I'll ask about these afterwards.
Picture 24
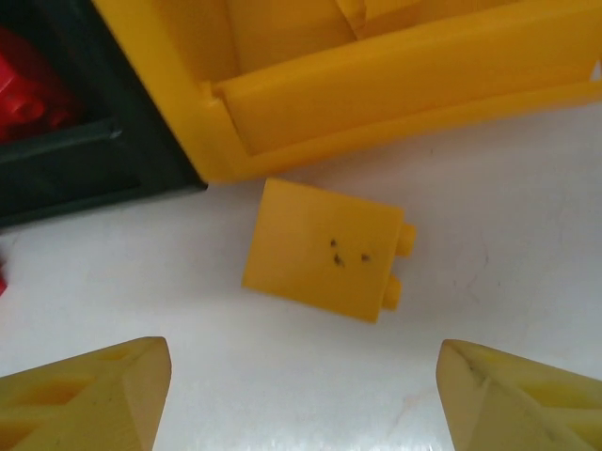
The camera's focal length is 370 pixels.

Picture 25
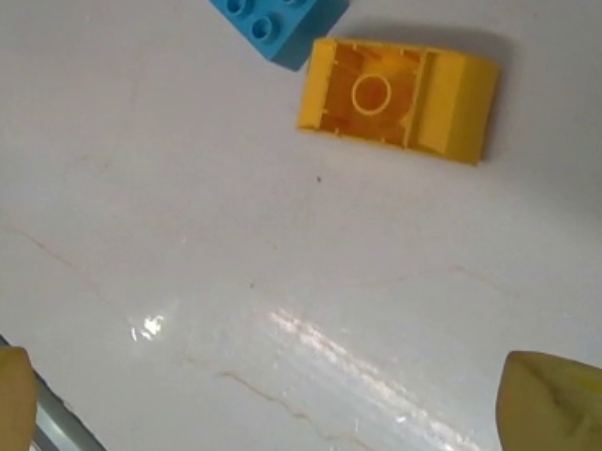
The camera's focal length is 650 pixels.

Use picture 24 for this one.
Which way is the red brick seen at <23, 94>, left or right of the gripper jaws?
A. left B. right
A. left
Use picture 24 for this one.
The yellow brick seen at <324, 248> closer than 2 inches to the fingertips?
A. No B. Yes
B. Yes
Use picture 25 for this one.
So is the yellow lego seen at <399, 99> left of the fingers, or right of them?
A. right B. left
A. right
